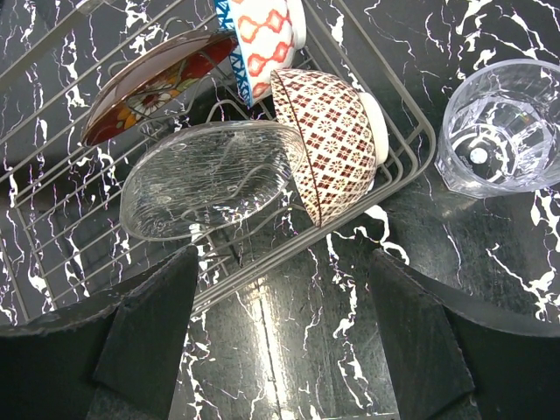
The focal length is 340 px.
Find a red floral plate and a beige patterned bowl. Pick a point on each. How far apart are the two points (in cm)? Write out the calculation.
Red floral plate: at (162, 73), depth: about 23.4 cm
Beige patterned bowl: at (339, 122), depth: about 21.9 cm
Difference across the image: about 12.5 cm
Depth difference = 23.4 - 21.9 = 1.5 cm
Total distance = sqrt(difference across the image^2 + depth difference^2) = sqrt(12.5^2 + 1.5^2) = 12.6 cm
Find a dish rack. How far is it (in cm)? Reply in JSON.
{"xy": [222, 247], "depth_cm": 34.5}
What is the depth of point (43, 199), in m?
0.411
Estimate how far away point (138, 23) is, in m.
0.403
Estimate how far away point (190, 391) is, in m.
0.338
